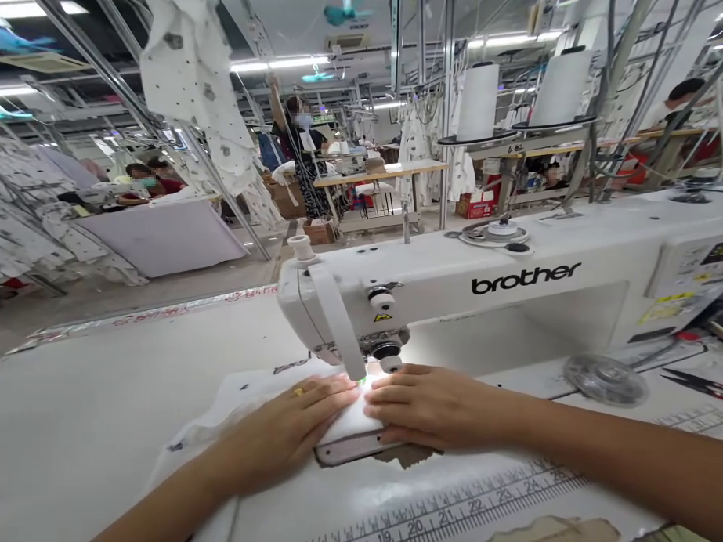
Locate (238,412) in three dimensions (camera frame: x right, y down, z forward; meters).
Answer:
(-0.131, 0.200, 0.268)

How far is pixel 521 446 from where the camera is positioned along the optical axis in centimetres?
19.5

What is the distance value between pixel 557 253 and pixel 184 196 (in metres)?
2.895

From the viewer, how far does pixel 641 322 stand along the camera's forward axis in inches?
9.84

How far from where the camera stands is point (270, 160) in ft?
20.035

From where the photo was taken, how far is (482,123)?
0.356 metres

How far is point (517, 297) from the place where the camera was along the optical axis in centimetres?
19.0

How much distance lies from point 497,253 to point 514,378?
0.720 feet

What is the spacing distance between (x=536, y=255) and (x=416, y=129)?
2.776 metres

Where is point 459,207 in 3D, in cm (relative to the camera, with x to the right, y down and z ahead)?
(114.2, -96.5, 276.1)

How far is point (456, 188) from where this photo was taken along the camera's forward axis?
7.871ft

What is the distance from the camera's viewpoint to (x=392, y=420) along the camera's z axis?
0.226 metres

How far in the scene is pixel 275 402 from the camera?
0.848 feet

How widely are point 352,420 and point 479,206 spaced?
293.4cm

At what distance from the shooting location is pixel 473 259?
0.578 feet

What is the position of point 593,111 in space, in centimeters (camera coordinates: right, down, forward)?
(37.0, -33.7, 36.7)

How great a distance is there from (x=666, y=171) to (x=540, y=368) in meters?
4.811

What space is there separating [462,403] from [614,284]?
0.198m
